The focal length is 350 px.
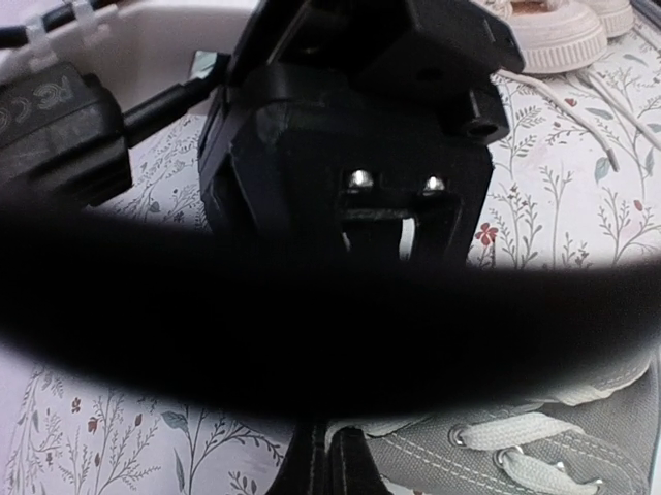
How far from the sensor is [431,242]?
0.303 feet

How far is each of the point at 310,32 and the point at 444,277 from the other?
0.232 ft

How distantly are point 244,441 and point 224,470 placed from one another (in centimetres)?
2.2

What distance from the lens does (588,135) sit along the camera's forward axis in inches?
7.52

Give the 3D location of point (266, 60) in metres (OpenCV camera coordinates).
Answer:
(-0.013, -0.040, 0.070)

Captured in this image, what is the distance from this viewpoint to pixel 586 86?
0.215m

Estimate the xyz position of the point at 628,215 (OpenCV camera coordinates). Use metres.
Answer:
(0.173, -0.016, 0.151)

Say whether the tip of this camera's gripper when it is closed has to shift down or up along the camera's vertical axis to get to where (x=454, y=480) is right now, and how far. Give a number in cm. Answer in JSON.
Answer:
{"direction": "down", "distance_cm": 2.5}

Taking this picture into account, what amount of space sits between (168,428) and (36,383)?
25.3cm

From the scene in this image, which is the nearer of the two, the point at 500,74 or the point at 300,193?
the point at 300,193

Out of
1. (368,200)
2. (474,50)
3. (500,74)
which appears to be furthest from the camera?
(500,74)

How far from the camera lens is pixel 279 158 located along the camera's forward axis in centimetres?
6.6

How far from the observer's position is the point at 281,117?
0.065 m

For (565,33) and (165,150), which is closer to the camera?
(565,33)

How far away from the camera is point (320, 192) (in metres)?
0.071

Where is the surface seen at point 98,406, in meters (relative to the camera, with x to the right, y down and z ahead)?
(-0.191, 0.138, 0.230)

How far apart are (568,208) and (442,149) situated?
0.464 ft

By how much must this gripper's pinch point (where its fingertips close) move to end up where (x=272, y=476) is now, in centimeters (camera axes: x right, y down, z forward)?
(-2.9, 7.0, 6.1)

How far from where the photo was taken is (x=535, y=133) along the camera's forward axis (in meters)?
0.211

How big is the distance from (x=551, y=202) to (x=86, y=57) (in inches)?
8.76

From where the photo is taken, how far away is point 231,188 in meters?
0.090

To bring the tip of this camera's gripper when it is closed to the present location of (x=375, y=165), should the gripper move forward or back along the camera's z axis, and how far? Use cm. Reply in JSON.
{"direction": "back", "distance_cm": 1.7}

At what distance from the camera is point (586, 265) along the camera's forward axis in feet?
0.500

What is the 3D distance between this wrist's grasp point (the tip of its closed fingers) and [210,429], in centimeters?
13.1

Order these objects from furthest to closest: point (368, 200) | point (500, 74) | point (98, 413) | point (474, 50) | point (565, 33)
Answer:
point (500, 74) → point (98, 413) → point (565, 33) → point (368, 200) → point (474, 50)

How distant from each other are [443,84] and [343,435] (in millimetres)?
84

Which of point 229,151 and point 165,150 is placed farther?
point 165,150
